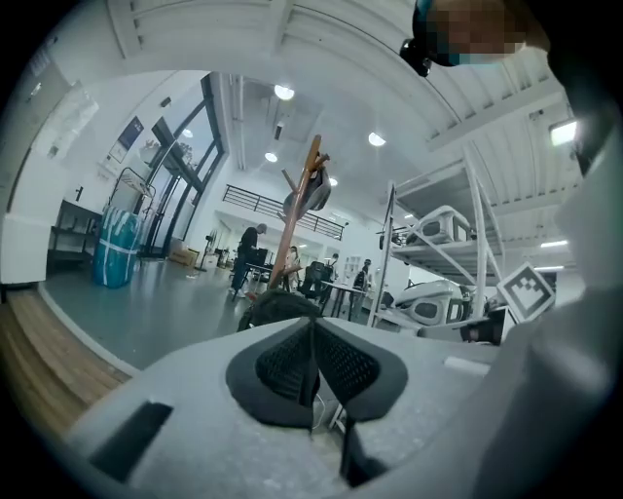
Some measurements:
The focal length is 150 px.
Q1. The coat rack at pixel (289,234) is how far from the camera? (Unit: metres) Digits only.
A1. 0.48

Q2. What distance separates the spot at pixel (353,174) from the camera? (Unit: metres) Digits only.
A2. 5.52

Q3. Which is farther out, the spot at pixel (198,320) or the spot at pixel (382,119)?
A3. spot at pixel (198,320)

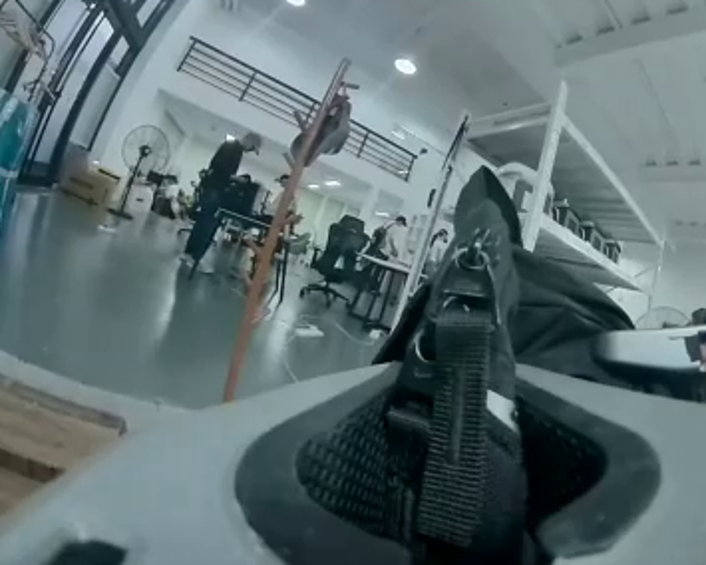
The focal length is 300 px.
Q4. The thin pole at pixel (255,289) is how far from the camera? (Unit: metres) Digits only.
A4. 0.95

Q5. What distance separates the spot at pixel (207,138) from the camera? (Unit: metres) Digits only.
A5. 6.07

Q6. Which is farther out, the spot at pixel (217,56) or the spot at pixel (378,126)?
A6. spot at pixel (378,126)

